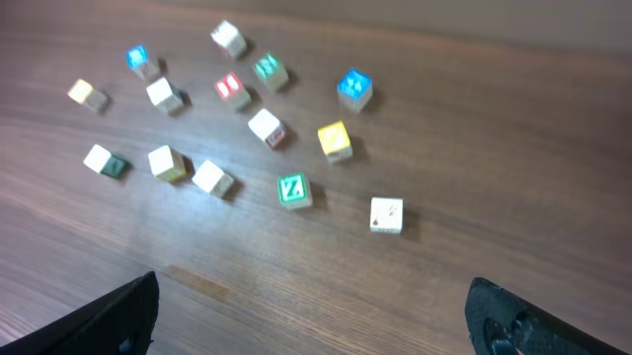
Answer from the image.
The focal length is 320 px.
Query: how far ahead along the gripper direction is the yellow-faced cube @ x=332, y=133
(in centimeters) Just the number.
Result: 27.2
Query: Tell me the sideways offset of the yellow-faced cube @ x=332, y=133 relative to the end effector. (in centimeters) Just the number. Use signs: + is right.
Result: 1.9
